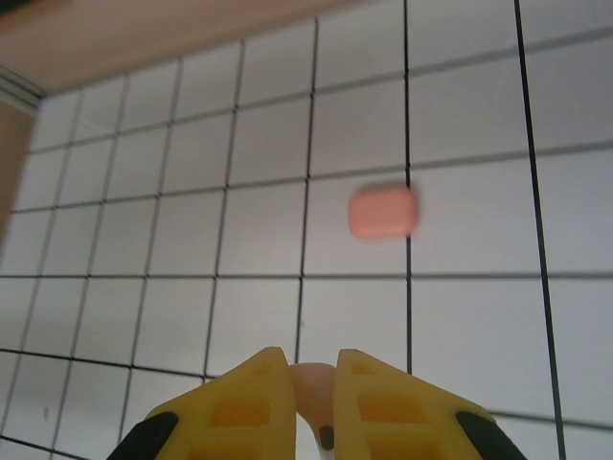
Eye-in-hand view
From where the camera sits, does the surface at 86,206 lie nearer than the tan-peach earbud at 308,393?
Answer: No.
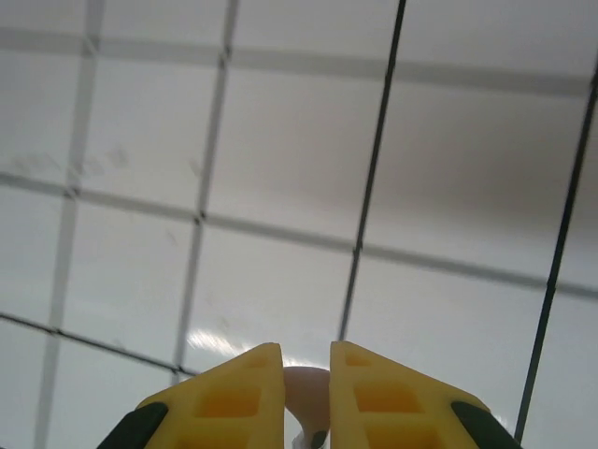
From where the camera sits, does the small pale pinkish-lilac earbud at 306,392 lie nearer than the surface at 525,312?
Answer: Yes.
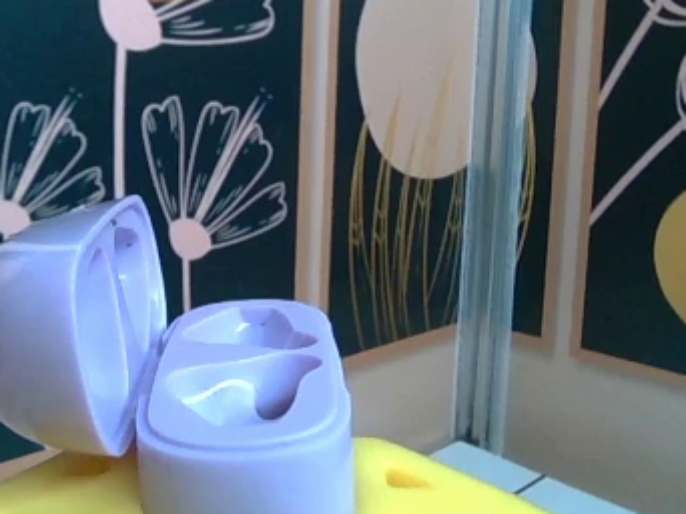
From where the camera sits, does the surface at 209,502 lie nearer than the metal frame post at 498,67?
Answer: Yes.
